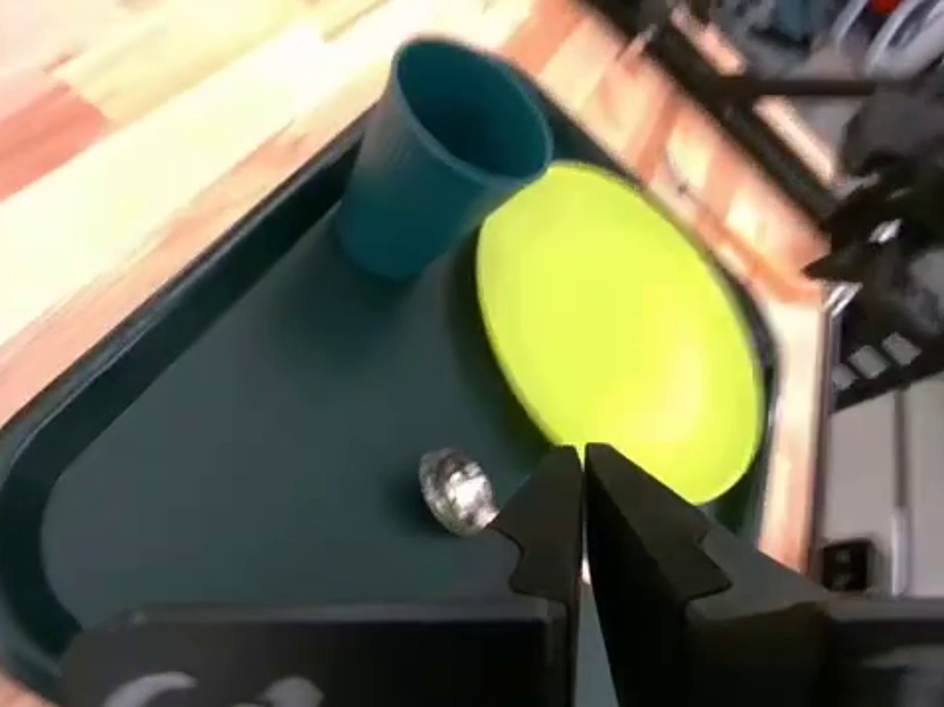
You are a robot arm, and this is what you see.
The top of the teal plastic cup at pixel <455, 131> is 111 millimetres above the table.
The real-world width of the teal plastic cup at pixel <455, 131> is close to 72 millimetres.
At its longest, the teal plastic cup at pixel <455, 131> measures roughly 119 millimetres.
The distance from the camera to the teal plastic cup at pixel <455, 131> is 325 millimetres.
